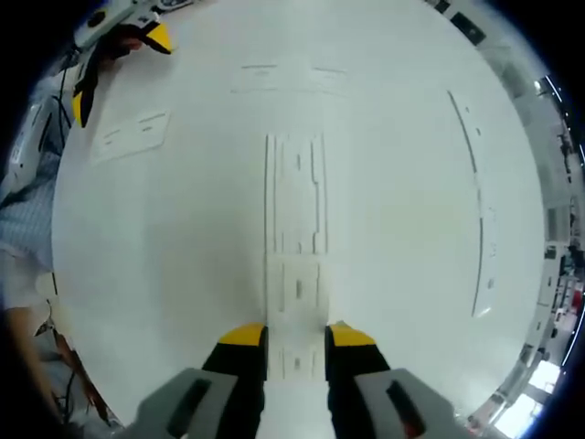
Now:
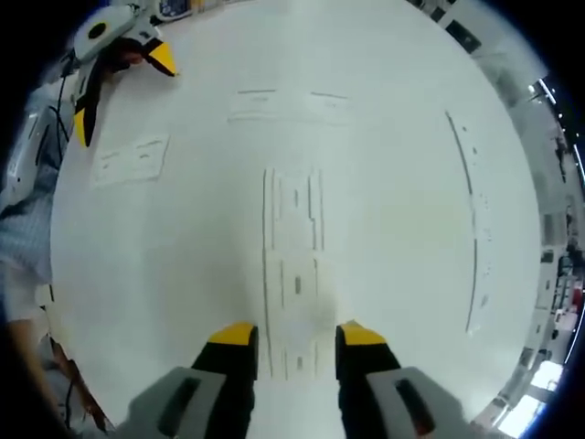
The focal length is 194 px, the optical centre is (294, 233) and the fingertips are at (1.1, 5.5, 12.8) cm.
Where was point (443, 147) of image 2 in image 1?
[445, 126]
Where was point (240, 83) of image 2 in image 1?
[242, 59]
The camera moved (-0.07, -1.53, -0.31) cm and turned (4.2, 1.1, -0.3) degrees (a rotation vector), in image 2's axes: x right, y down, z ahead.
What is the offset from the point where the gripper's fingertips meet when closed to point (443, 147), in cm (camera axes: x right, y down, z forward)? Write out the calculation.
Same point in image 1: (445, 126)
Lens distortion: too large to triangulate
Depth by eye ≈ 15.4 cm
Right of the camera ≈ 17.0 cm
Down from the camera ≈ -9.7 cm
Offset = (right, down, depth) - fingertips = (17.0, -9.7, 15.4) - (1.1, 5.5, 12.8) = (15.9, -15.2, 2.6) cm
Would the fingertips close on that exact spot? no
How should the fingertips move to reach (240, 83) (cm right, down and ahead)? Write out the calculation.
Same point in image 1: (242, 59)
Lens distortion: too large to triangulate
Depth by eye ≈ 13.4 cm
Right of the camera ≈ -4.9 cm
Down from the camera ≈ -13.9 cm
Offset = (right, down, depth) - fingertips = (-4.9, -13.9, 13.4) - (1.1, 5.5, 12.8) = (-6.0, -19.4, 0.6) cm
Would the fingertips close on that exact spot? no
